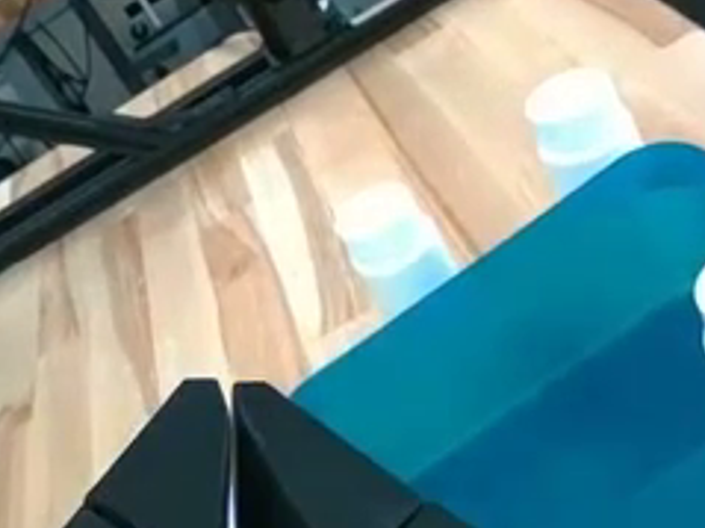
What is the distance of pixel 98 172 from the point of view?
77.2cm

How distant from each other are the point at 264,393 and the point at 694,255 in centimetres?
34.2

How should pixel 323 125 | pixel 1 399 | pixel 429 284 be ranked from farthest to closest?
pixel 323 125, pixel 1 399, pixel 429 284

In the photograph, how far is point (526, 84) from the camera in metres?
0.603

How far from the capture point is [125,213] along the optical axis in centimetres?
72.7

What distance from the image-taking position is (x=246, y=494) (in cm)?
9.2

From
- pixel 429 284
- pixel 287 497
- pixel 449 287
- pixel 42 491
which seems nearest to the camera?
pixel 287 497

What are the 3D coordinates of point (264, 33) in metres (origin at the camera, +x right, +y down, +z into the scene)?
(-0.069, -0.175, 0.732)

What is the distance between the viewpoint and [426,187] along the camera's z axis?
571 millimetres

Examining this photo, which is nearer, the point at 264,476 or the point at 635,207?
the point at 264,476

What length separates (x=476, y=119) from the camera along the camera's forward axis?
23.64 inches

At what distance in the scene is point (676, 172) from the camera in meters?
0.389

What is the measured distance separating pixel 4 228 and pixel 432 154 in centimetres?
38.9

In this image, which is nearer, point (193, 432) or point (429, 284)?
point (193, 432)

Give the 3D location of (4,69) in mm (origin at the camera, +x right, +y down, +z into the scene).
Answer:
(-637, -361, 1686)

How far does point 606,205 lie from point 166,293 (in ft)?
1.010

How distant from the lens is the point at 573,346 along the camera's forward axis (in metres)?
0.423

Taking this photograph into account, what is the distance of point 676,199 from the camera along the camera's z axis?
0.396 meters

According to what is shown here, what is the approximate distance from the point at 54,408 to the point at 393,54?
1.151 ft

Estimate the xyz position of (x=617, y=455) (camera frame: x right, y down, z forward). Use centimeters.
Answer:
(9.5, 7.1, 38.0)

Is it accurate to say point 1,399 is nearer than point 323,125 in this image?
Yes

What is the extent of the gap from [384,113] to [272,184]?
87 millimetres

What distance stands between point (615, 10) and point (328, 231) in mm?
217
